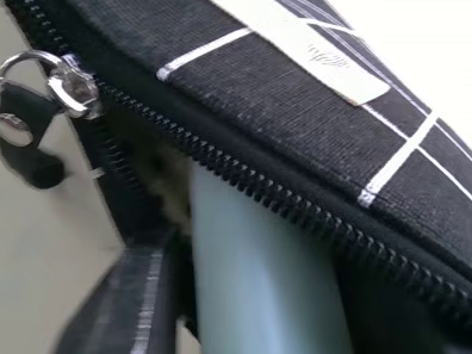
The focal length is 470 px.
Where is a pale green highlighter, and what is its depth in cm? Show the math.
Pixel: (265, 321)
Edges: (198, 323), (343, 314)
Apparent size = sqrt((343 - 198)^2 + (323 - 314)^2) = 145 px
Real size: about 2.3 cm
Distance from the camera = focal length * real size / apparent size = 470 * 2.3 / 145 = 7.5 cm
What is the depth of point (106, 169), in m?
0.089
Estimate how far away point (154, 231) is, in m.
0.085
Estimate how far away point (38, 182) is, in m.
0.142
